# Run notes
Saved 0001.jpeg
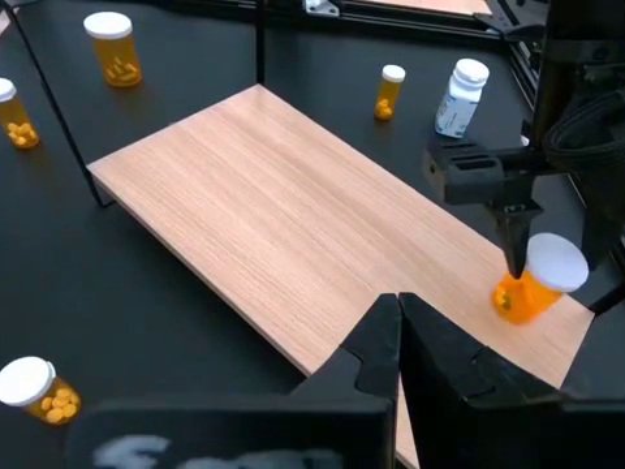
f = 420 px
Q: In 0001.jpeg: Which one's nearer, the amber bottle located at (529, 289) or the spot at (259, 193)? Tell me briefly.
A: Looks like the amber bottle located at (529, 289).
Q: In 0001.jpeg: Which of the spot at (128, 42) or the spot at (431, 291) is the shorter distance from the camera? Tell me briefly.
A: The spot at (431, 291), it seems.
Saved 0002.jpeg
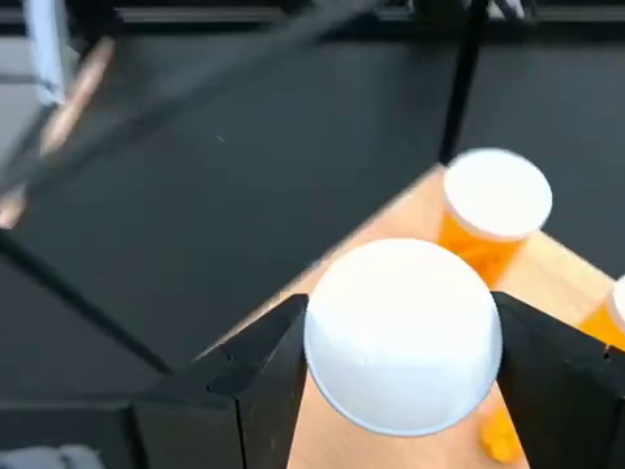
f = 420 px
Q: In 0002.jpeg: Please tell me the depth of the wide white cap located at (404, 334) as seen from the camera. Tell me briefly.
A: It's 0.089 m away.
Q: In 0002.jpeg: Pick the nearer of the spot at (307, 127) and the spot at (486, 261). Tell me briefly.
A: That would be the spot at (486, 261).
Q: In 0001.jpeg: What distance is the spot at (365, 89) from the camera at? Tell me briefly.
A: Estimated at 0.566 m.
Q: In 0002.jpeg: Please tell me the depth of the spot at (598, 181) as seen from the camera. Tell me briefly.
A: Approximately 0.305 m.
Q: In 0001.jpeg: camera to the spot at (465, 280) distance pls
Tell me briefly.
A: Maybe 0.336 m.
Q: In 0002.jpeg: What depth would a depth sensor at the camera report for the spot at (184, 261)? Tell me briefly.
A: Depth: 0.306 m.
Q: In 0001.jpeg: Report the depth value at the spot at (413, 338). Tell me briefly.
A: Depth: 0.081 m.
